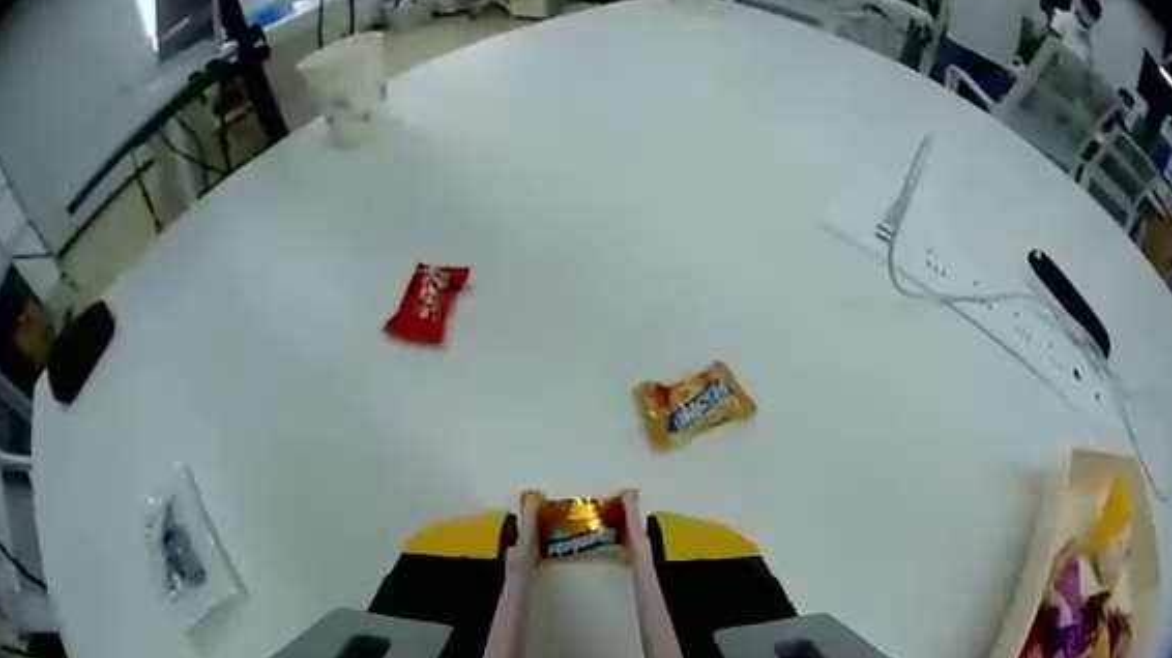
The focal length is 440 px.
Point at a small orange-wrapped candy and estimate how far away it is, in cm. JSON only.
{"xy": [580, 530], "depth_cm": 12.3}
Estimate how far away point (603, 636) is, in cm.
11.5
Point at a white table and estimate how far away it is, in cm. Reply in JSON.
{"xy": [742, 214], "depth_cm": 24.1}
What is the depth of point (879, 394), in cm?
16.5
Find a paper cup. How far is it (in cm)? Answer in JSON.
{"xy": [344, 85], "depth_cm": 26.9}
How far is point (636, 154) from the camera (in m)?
0.282
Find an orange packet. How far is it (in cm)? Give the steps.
Location: (696, 406)
Edges: (686, 377), (705, 432)
Apparent size = √((705 - 686)² + (432 - 377)²) = 58 px
Actual size ≈ 2.3 cm
Depth = focal length · actual size / apparent size = 440 · 2.3 / 58 = 17.4 cm
